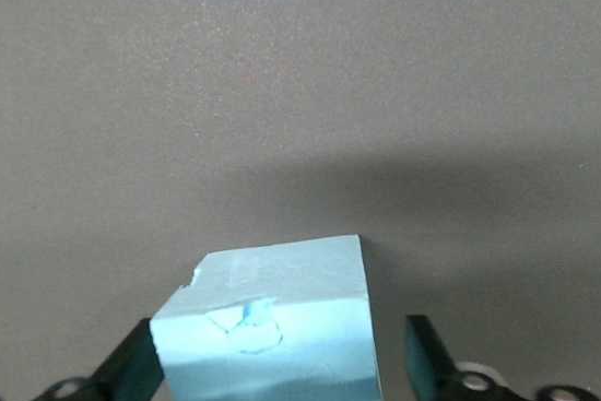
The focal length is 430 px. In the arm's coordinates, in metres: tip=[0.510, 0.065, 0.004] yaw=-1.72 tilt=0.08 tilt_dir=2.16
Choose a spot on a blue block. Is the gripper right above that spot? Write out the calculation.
Blue block: at (272, 356)
Where the gripper would land: (287, 345)
Offset right in the picture ≈ 0.002 m
Offset up in the picture ≈ 0.022 m (measured in the arm's xy plane; from this camera angle, the point appears below the landing spot)
Picture right, in the arm's axes = (cos(yaw), sin(yaw)) = (cos(-1.72), sin(-1.72)) = (-0.149, -0.989)
Picture up, in the arm's axes = (-sin(yaw), cos(yaw)) = (0.989, -0.149)
Move = offset right × picture right + offset up × picture up = 0.002 × (-0.149, -0.989) + 0.022 × (0.989, -0.149) = (0.021, -0.005) m
Goal = tip + move = (0.510, 0.065) + (0.021, -0.005) = (0.531, 0.060) m
Distance to move = √(0.021² + (-0.005)²) = 0.022 m
Lined up (within 0.02 m)? 0.022 ≥ 0.02, so no
